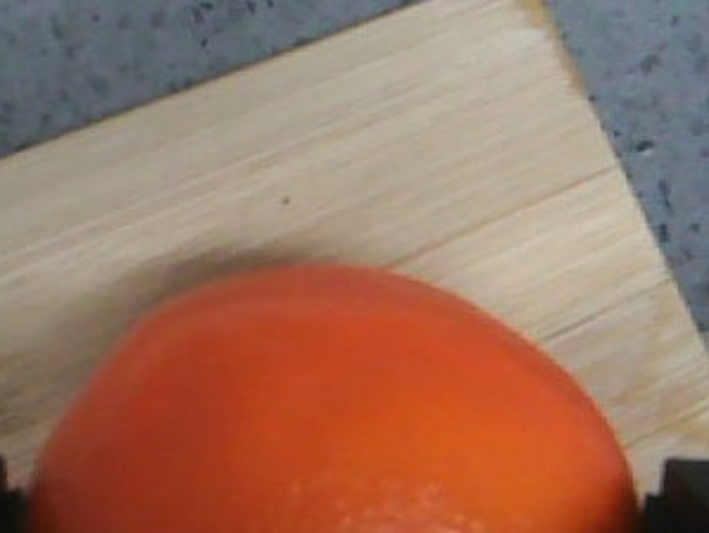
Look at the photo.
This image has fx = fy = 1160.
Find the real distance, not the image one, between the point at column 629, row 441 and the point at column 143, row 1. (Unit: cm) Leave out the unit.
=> 10.0
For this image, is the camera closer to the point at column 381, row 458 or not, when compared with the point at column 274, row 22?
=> Yes
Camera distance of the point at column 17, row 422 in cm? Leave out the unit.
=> 15.6
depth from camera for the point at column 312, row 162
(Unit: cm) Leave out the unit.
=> 16.8
